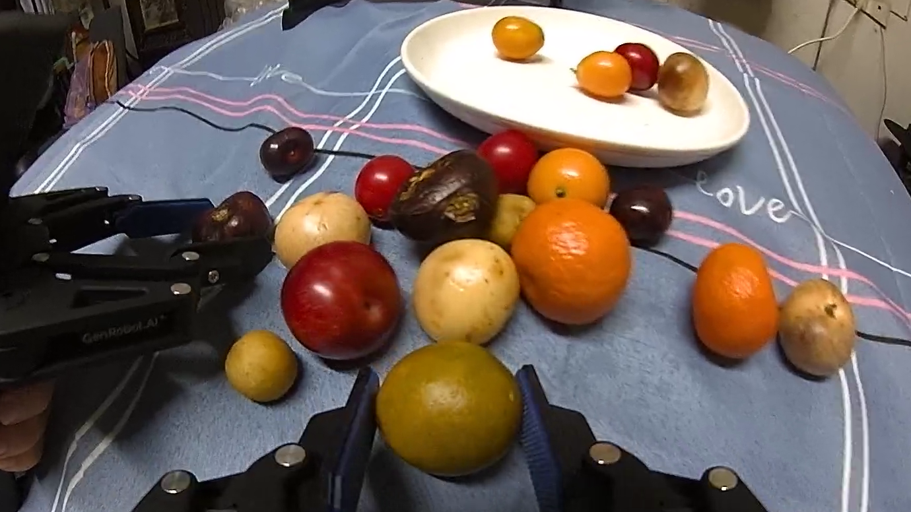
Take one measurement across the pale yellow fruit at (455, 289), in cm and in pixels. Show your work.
Physical size: about 3.6 cm
Opposite edges: (412, 286), (520, 295)
Size in pixels = sqrt((520 - 412)^2 + (295 - 286)^2) = 108 px
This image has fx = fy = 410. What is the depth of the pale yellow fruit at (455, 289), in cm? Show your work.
Depth = focal length * physical size / size in pixels = 410 * 3.6 / 108 = 13.7 cm
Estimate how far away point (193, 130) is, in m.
0.256
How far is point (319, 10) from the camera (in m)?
0.458
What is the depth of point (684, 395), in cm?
12.7
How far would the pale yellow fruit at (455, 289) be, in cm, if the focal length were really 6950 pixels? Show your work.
Depth = focal length * physical size / size in pixels = 6950 * 3.6 / 108 = 231.7 cm
